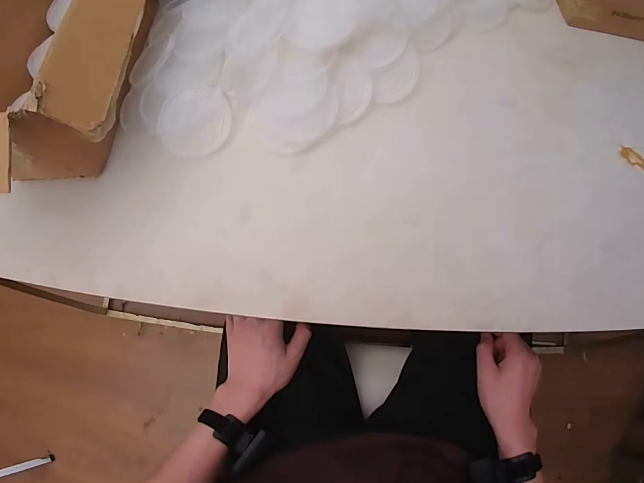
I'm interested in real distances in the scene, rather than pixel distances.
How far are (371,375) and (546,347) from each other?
0.694 meters

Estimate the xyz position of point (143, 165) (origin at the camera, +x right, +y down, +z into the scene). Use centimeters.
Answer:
(-21.5, -9.1, 47.6)

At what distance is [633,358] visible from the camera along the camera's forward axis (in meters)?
0.878

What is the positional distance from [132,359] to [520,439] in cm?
107.7

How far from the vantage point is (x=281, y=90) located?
0.465 meters

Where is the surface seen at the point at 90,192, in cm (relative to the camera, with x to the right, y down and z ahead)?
(-28.5, -5.9, 47.0)

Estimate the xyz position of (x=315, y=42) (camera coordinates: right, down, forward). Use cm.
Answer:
(-0.3, -23.1, 45.9)

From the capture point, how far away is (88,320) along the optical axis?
113.0 centimetres

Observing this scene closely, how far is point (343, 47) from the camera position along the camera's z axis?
45.7cm

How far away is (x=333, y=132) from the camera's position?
0.460 m

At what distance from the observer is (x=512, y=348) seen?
1.616 ft

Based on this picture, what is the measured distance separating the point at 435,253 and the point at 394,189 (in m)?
0.081

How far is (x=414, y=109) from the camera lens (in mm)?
461

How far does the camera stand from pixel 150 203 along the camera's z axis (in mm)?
465

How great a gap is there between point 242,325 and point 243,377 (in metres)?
0.071

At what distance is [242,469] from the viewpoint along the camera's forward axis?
0.475 meters

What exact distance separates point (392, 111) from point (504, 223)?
0.575ft

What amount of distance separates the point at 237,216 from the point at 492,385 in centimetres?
37.1
